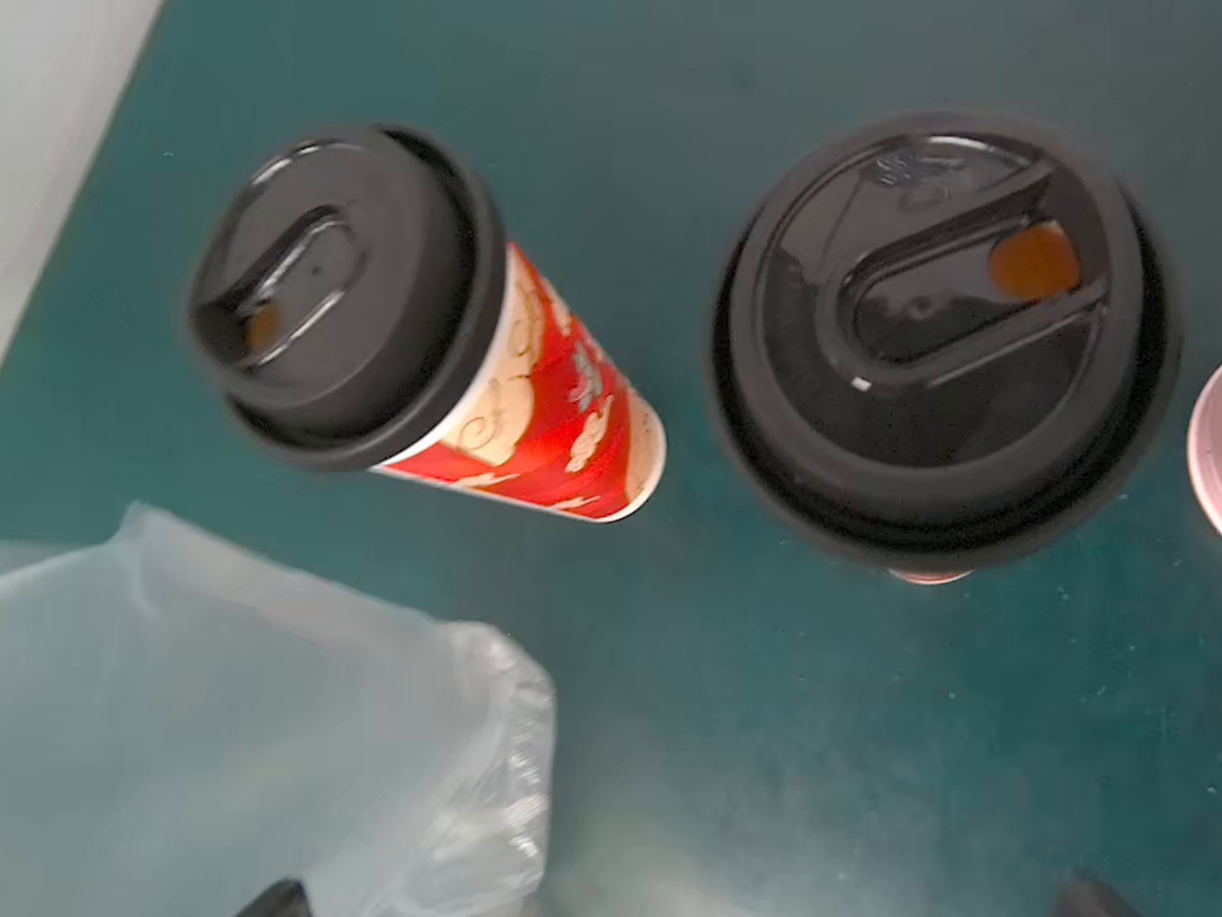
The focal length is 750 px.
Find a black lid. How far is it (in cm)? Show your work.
Location: (940, 409)
Edges: (883, 124), (997, 558)
Size in pixels = sqrt((997 - 883)^2 + (558 - 124)^2) = 449 px
True size ≈ 7.8 cm
Depth = focal length * true size / size in pixels = 750 * 7.8 / 449 = 13.0 cm
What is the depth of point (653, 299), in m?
0.365
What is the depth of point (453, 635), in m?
0.362
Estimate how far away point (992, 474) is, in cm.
12.8
